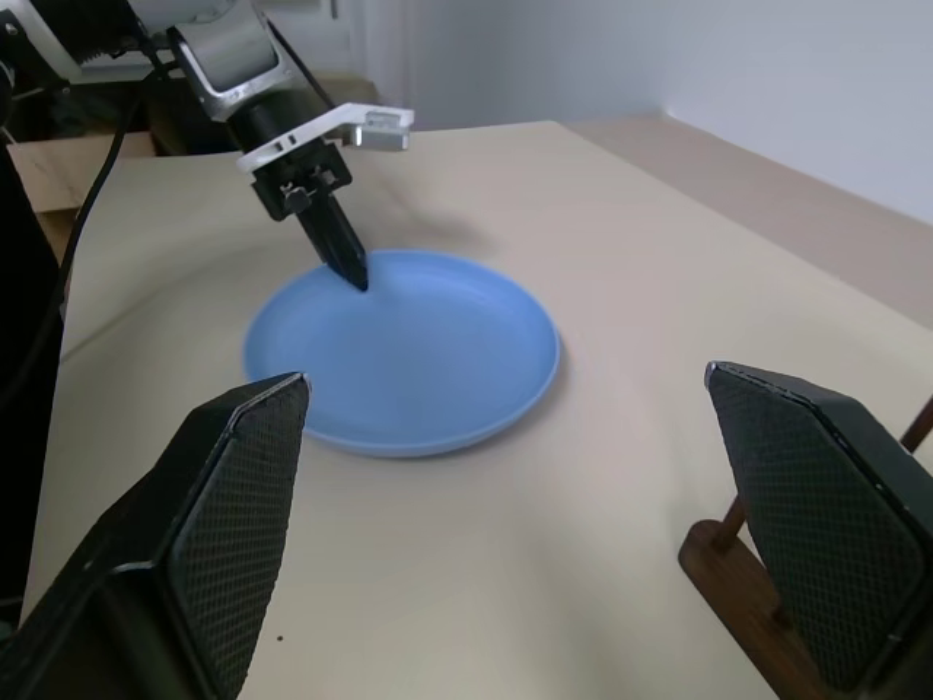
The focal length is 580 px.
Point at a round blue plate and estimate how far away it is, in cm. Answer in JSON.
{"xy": [416, 328], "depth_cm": 38.3}
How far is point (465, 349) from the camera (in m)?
0.366
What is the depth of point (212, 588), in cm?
6.3
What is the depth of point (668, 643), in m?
0.230
